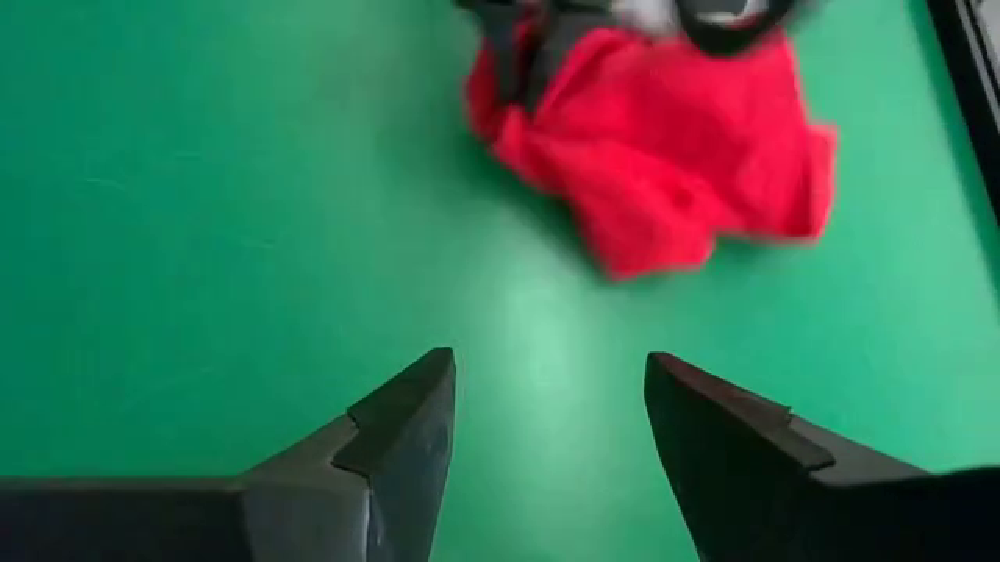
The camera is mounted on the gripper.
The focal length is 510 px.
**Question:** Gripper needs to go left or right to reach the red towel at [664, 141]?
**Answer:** right

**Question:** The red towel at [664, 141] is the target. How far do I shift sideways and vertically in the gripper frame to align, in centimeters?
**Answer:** 7.4 cm right; 3.2 cm up

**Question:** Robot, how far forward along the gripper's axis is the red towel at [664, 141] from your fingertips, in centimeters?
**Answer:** roughly 18.6 cm

